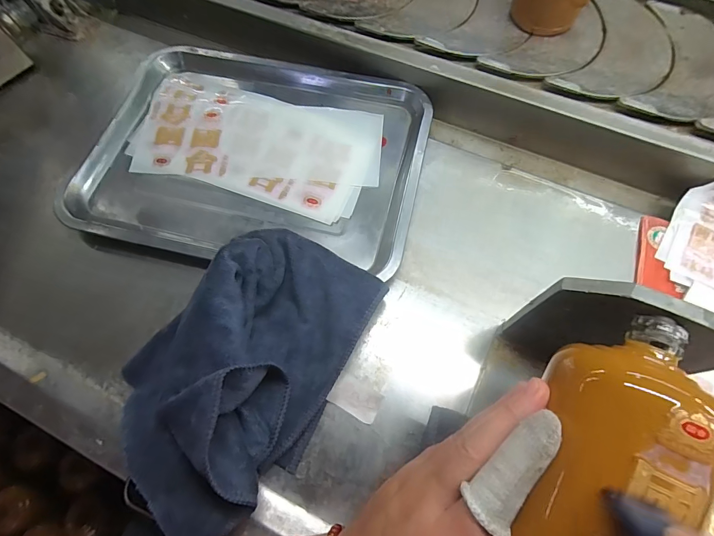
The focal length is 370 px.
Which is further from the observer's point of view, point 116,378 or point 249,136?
point 249,136

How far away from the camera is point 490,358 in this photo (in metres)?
0.315

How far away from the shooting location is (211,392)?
0.760 ft

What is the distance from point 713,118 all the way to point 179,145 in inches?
22.23

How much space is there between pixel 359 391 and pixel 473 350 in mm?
105

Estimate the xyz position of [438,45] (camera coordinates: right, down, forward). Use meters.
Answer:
(0.096, -0.261, 0.431)

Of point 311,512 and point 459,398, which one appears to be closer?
point 311,512

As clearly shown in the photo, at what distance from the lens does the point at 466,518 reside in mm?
180

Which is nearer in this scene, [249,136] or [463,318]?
[463,318]

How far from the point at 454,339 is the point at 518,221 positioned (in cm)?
14.3

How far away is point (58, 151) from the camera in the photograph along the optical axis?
0.440m

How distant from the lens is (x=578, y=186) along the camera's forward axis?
425mm

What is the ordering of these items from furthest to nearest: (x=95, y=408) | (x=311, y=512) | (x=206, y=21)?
(x=206, y=21) > (x=95, y=408) > (x=311, y=512)

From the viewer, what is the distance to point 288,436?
287 millimetres

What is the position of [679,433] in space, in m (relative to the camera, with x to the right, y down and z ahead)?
(0.138, 0.071, 0.157)

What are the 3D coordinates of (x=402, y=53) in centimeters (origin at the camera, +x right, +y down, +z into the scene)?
(5.2, -24.4, 41.8)

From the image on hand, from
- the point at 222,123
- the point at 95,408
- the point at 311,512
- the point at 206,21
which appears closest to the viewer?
the point at 311,512

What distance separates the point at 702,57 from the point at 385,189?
390 mm

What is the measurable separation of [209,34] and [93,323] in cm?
41.7

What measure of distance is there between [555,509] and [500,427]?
4.0 centimetres

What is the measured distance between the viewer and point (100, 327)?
0.342 metres

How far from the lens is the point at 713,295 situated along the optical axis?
333 millimetres

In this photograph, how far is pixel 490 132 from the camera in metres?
0.446
